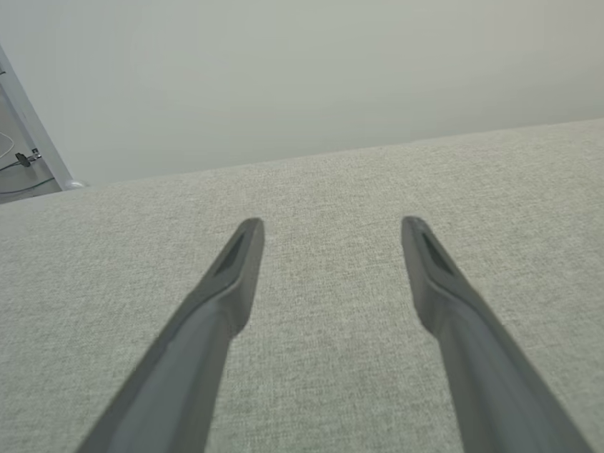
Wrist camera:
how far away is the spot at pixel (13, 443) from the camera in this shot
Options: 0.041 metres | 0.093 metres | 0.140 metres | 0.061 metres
0.140 metres
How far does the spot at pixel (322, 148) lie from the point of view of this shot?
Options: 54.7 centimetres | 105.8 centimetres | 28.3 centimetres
54.7 centimetres
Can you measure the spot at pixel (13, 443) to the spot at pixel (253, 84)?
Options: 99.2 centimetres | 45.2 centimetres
45.2 centimetres
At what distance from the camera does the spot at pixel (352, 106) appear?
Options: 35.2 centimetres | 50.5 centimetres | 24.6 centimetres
50.5 centimetres
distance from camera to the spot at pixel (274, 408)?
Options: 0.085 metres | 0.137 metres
0.137 metres
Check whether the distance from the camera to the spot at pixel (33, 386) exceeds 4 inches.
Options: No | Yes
Yes
